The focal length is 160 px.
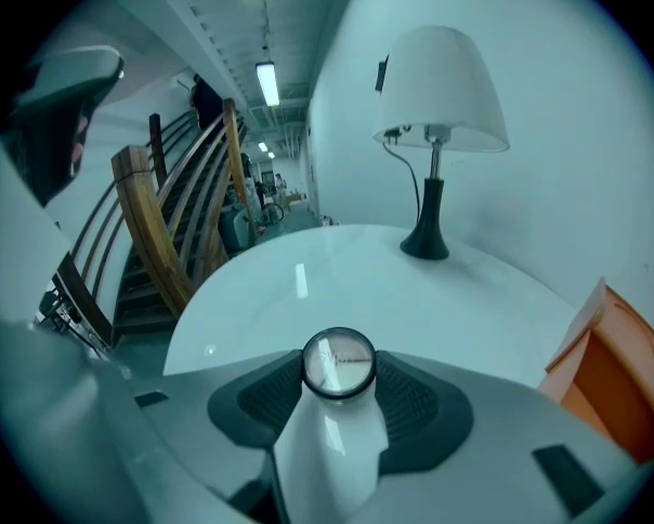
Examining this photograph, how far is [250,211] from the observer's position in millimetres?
2712

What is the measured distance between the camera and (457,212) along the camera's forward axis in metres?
0.34

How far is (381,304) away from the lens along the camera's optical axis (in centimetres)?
18.6

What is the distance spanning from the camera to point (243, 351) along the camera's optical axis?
5.83 inches

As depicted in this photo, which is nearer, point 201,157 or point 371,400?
point 371,400

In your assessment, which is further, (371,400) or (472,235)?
(472,235)

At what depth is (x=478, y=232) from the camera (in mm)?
291

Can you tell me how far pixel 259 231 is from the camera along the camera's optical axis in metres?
3.17

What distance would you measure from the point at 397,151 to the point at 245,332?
2.352 ft

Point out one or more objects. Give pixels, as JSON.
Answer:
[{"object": "round compact", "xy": [338, 365]}]

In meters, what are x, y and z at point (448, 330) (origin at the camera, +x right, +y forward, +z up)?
(0.127, 0.137, -0.071)

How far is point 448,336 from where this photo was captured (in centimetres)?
13.1

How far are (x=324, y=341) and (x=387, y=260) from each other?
21.9cm

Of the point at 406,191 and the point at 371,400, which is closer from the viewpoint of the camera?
the point at 371,400

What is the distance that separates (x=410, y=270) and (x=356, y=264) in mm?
90

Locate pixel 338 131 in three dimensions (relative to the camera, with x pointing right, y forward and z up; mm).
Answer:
(79, 1161, 1081)

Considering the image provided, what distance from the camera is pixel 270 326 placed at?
6.93 inches

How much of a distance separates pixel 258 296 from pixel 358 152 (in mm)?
1013
